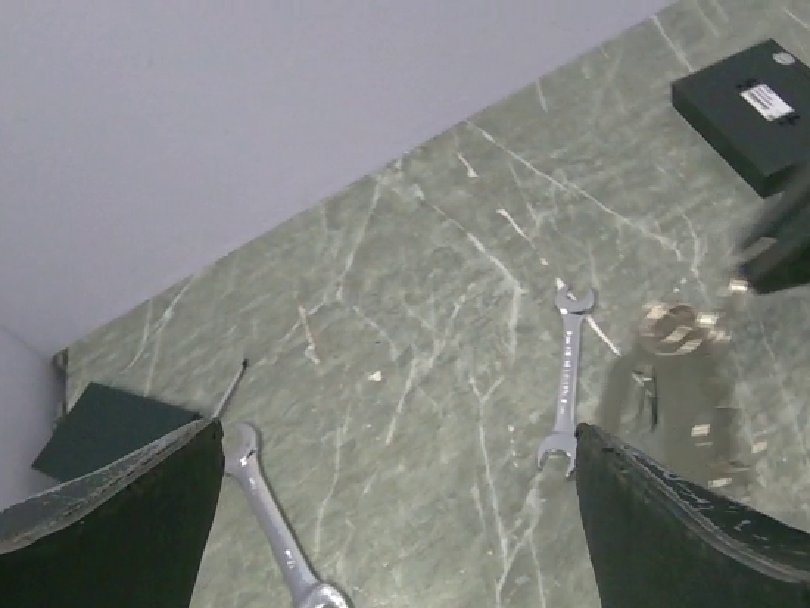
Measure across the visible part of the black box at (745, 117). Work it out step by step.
Real size: about 11.3 cm
Opposite edges: (714, 149), (801, 62)
Size in pixels = sqrt((801 - 714)^2 + (149 - 62)^2) = 123 px
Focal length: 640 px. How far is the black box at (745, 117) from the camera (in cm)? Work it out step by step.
Distance = focal length * real size / size in pixels = 640 * 11.3 / 123 = 58.8 cm
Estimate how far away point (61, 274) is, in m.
0.692
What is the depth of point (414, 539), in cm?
46.6
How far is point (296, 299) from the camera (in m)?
0.653
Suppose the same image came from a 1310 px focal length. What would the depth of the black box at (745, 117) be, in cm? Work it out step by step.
Distance = focal length * real size / size in pixels = 1310 * 11.3 / 123 = 120.3 cm
